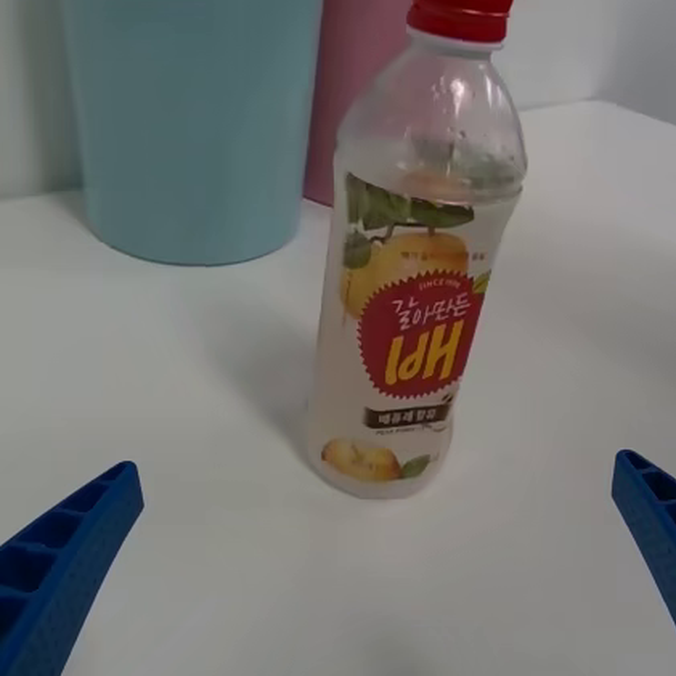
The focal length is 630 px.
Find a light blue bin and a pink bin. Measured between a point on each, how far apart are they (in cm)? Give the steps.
Light blue bin: pixel (185, 55), depth ~ 34.3 cm
Pink bin: pixel (386, 21), depth ~ 43.8 cm
Offset in the image plane ~ 12.5 cm
Depth offset = 43.8 - 34.3 = 9.5 cm
Distance = sqrt(offset in the image plane**2 + depth offset**2) = sqrt(12.5**2 + 9.5**2) = 15.7 cm
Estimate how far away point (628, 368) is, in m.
0.386
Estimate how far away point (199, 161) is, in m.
0.378
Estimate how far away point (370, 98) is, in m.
0.205
